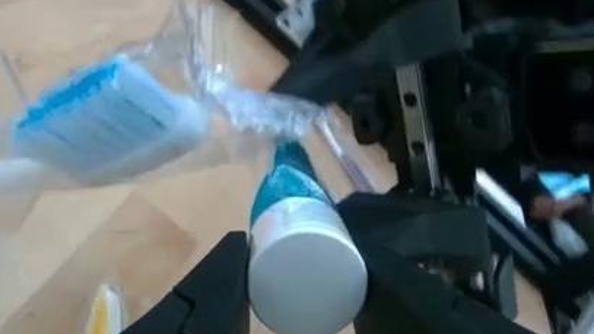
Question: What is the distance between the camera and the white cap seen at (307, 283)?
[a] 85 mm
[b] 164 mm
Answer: a

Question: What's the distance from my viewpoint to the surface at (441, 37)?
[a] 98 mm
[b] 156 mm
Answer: b

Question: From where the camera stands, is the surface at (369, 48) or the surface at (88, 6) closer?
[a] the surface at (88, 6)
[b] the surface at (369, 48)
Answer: b

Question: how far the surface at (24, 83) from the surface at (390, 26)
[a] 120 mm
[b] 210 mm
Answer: b

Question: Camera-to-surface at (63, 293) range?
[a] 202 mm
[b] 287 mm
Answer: a

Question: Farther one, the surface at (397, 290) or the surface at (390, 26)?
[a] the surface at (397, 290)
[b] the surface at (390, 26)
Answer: b

